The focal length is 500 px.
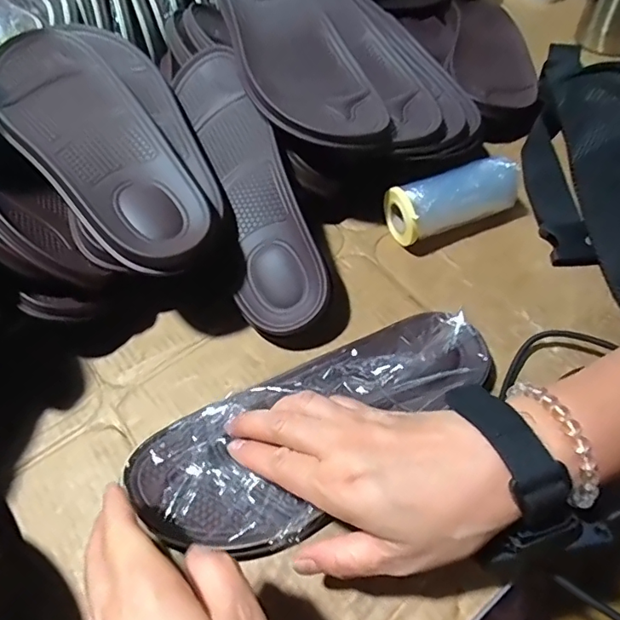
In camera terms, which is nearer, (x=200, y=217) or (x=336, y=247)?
(x=200, y=217)

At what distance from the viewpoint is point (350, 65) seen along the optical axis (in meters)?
0.42

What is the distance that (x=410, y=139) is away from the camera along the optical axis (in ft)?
1.28

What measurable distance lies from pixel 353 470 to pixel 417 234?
225mm

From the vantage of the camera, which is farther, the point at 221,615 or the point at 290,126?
the point at 290,126

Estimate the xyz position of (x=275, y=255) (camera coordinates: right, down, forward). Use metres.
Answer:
(-0.026, -0.042, 0.377)

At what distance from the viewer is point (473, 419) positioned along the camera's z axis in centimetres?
25.4

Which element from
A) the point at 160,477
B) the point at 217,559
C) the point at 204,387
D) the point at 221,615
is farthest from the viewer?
the point at 204,387

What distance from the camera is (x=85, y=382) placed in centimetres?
38.0

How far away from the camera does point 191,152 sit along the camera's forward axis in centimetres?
39.4

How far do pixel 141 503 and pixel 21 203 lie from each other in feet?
0.75

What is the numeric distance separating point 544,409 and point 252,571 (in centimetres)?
19.5

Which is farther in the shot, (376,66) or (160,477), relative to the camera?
(376,66)

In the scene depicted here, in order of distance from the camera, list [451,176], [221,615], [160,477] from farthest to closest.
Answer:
[451,176] > [160,477] > [221,615]

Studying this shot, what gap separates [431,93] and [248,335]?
255 millimetres

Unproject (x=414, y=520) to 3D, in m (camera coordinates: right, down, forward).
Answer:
(0.049, 0.098, 0.231)

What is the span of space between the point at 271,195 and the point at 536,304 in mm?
229

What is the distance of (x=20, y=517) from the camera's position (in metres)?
0.33

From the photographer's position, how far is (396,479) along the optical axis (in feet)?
0.79

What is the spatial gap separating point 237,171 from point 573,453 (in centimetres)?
30.2

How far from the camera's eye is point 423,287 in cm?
40.9

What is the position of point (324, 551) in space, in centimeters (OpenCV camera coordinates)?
(0.8, 12.6, 25.8)

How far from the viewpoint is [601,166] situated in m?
0.44
